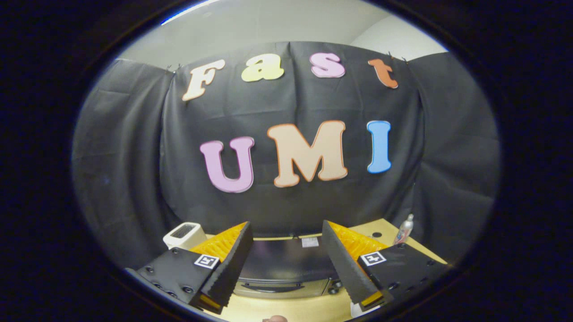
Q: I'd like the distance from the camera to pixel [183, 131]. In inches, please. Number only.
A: 25
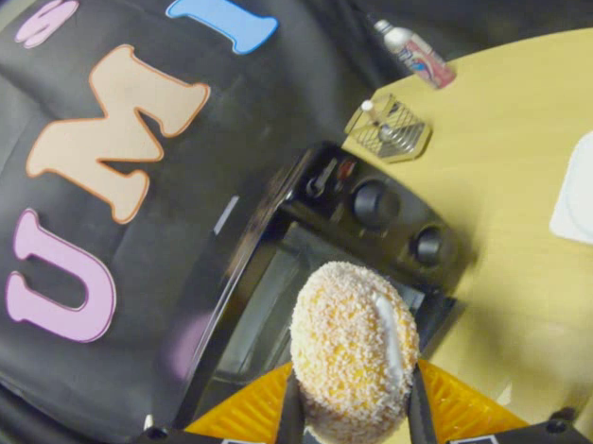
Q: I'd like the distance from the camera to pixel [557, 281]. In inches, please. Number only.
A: 7
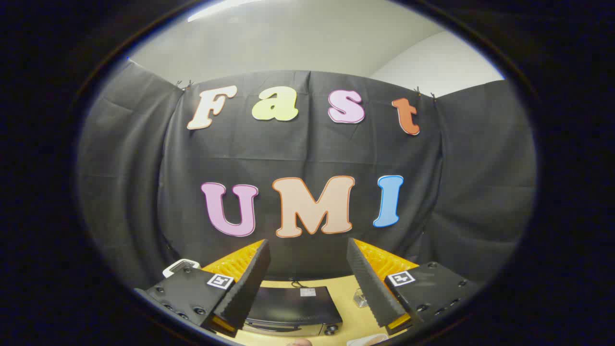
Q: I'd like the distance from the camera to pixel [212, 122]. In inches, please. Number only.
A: 25
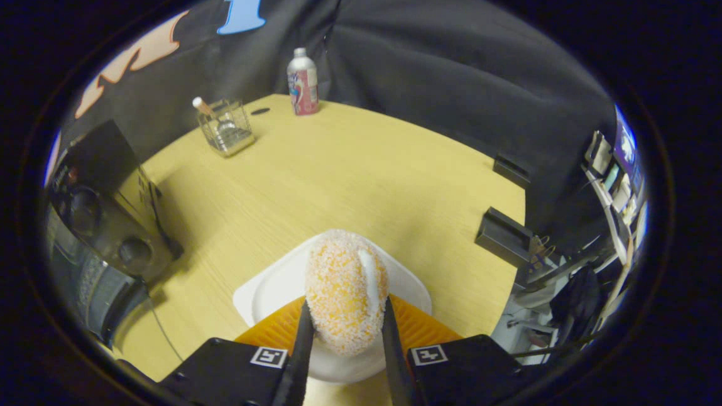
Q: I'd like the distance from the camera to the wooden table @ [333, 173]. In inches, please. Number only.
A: 10
